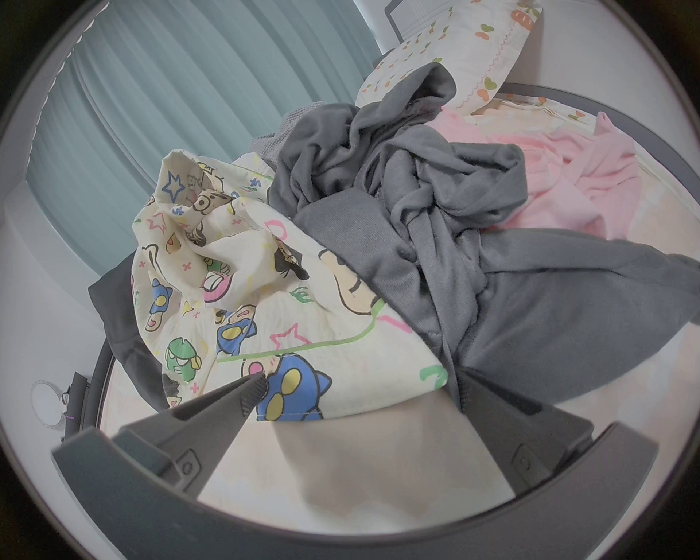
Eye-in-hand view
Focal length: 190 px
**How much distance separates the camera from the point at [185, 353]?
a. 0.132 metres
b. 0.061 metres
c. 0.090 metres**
a

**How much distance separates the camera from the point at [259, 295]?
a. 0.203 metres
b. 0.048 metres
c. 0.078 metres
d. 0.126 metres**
d

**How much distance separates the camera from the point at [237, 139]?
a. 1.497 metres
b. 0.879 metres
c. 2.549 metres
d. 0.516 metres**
b

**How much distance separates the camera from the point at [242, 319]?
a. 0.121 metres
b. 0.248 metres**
a

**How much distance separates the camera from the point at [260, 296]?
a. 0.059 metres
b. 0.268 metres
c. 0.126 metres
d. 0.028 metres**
c

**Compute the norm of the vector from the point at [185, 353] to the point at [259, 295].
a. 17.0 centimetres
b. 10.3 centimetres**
b

